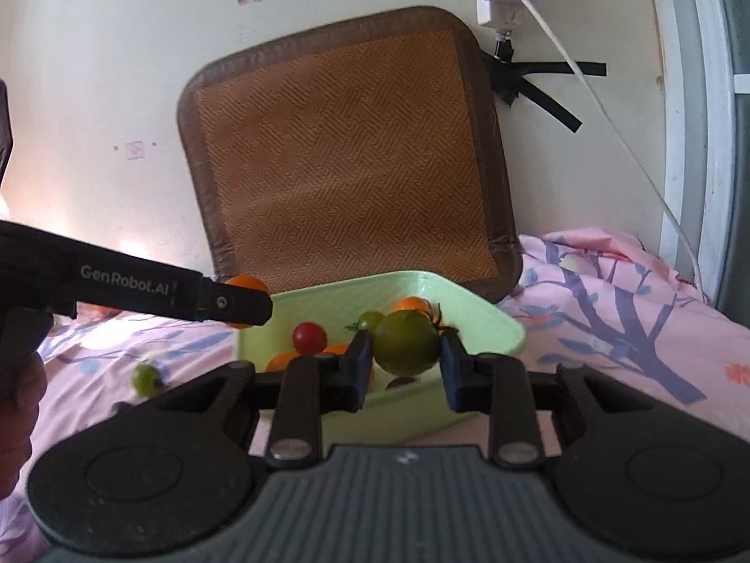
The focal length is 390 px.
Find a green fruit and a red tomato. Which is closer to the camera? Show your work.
Green fruit: at (405, 340), depth ≈ 13.2 cm
Red tomato: at (308, 337), depth ≈ 29.5 cm
Comparison: 13.2 < 29.5
Closer to the camera: green fruit
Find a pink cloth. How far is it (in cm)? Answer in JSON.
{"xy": [594, 300], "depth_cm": 35.6}
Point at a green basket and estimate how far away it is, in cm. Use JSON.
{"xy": [400, 414], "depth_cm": 18.9}
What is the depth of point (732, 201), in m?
0.335
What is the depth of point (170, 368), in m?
0.288
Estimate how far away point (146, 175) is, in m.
0.449
